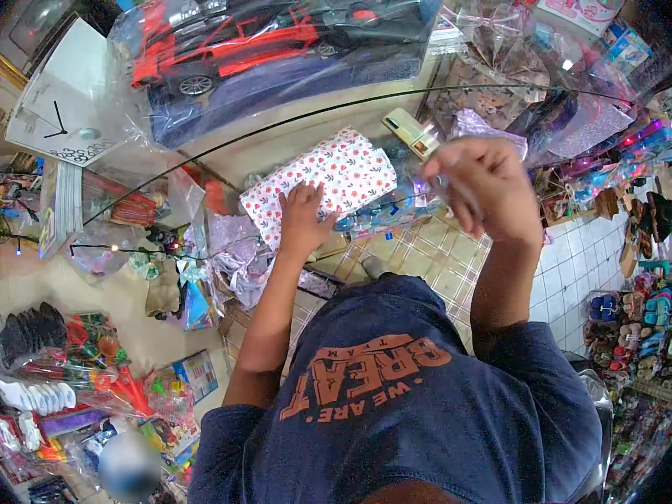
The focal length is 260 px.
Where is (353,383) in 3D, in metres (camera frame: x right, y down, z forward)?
(0.021, 0.149, 0.265)

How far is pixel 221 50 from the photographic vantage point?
0.132 m

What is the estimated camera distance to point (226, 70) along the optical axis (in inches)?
5.97

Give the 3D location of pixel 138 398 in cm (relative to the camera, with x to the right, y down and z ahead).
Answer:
(-62.6, 47.6, 54.0)

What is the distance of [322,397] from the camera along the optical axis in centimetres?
25.2

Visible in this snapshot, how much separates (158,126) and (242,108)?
76mm

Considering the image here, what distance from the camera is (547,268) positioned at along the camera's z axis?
1442mm

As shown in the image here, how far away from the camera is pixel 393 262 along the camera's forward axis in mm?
1461

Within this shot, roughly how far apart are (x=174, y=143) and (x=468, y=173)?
25.1 centimetres

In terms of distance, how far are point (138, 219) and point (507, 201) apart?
74.6 centimetres

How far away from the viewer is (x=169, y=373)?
894 millimetres

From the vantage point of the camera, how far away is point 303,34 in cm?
13.4

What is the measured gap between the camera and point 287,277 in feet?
1.505

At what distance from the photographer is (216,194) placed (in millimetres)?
733

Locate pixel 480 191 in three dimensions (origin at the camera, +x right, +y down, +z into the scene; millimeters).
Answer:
(118, -48, 181)

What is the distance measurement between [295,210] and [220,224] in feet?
1.461
